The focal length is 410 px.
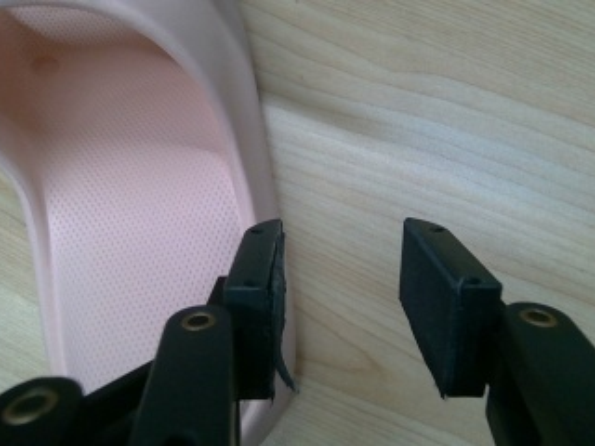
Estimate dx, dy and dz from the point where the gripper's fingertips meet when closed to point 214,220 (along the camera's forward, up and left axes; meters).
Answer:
(0.033, 0.007, 0.042)

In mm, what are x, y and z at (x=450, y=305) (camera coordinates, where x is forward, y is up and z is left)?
(72, -15, -28)

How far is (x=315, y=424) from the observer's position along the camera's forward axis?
15.5 centimetres

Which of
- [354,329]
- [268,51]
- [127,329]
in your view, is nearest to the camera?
[127,329]

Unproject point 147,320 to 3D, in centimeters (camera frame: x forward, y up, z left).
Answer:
(14.0, -3.3, 5.1)

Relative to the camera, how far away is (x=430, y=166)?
0.172 meters

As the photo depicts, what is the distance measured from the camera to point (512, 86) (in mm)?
177

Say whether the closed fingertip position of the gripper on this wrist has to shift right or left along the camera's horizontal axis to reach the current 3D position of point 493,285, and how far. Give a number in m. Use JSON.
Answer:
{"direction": "right", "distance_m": 0.022}

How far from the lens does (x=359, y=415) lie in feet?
0.507

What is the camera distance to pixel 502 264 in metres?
0.161

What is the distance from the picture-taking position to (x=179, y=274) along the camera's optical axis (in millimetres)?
142

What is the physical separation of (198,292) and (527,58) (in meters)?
0.174

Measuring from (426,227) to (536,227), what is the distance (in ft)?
0.312

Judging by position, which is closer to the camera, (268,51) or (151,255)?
(151,255)

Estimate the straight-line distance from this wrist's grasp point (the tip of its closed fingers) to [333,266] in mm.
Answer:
56

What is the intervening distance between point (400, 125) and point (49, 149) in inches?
5.59

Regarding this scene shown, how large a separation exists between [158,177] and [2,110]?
57 mm

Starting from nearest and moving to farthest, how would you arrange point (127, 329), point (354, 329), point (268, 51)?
point (127, 329) → point (354, 329) → point (268, 51)

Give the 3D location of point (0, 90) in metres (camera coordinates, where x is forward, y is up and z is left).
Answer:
(0.147, 0.048, 0.106)

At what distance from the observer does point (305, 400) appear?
157mm

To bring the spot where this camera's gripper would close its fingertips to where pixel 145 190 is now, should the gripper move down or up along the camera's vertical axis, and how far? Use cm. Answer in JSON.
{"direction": "up", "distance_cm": 1.9}

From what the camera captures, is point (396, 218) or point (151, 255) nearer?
point (151, 255)

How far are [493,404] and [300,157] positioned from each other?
5.06 inches

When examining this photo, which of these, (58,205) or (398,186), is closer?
(58,205)

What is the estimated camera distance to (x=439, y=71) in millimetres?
181

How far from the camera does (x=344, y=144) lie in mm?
178
